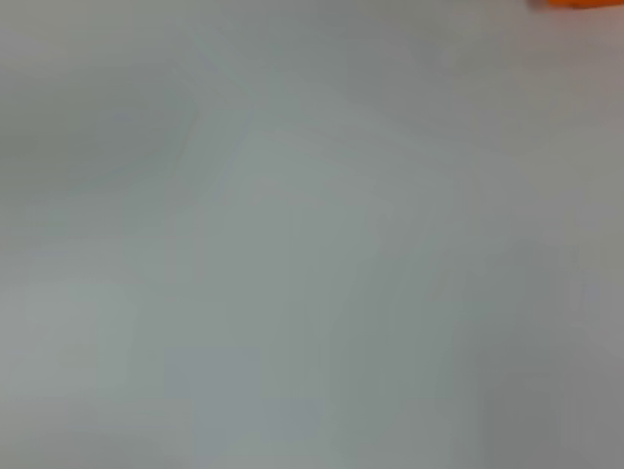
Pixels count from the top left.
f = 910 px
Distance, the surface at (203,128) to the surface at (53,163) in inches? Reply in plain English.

~2.6 inches

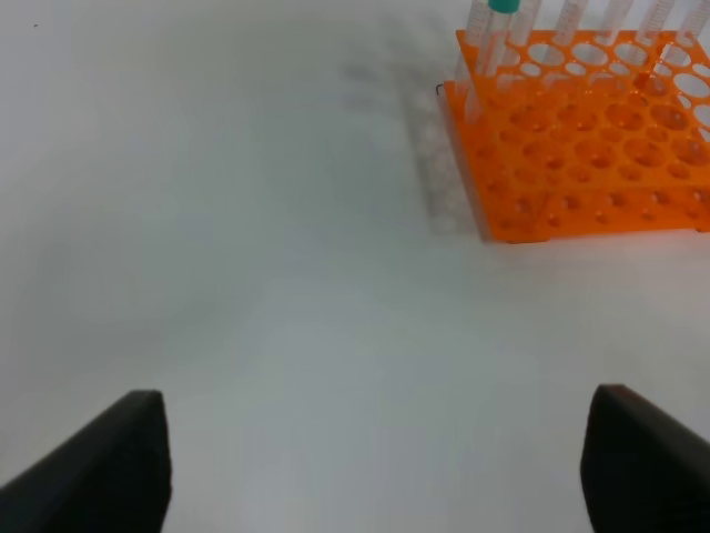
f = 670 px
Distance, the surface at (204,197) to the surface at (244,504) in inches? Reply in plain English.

~7.9 inches

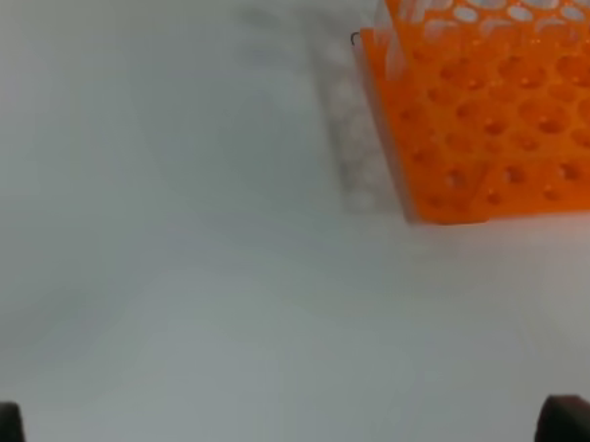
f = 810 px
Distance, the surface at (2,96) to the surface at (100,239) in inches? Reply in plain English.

~4.6 inches

